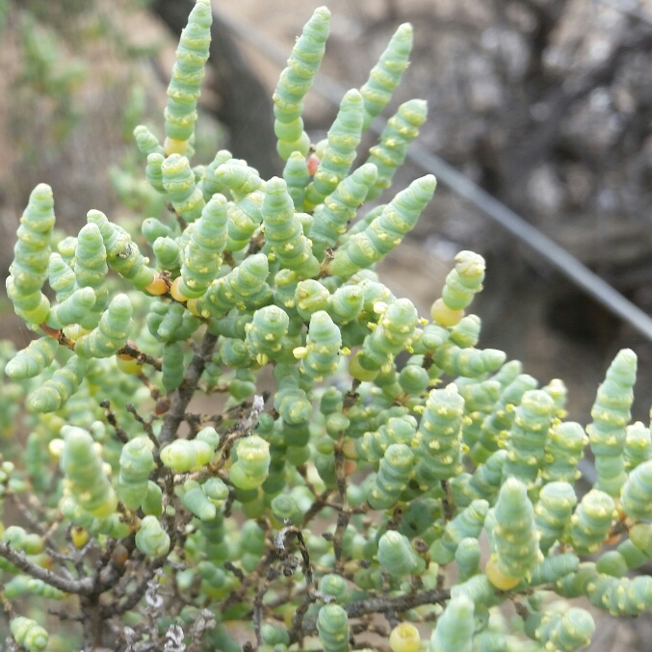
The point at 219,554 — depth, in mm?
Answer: 179 mm
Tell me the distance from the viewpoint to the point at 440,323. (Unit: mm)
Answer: 168 mm
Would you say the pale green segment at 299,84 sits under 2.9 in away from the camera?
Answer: no
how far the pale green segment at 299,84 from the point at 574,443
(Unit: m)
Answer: 0.066 m
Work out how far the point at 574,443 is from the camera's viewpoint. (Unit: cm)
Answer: 14.8 cm
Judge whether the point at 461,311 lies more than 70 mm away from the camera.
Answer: yes
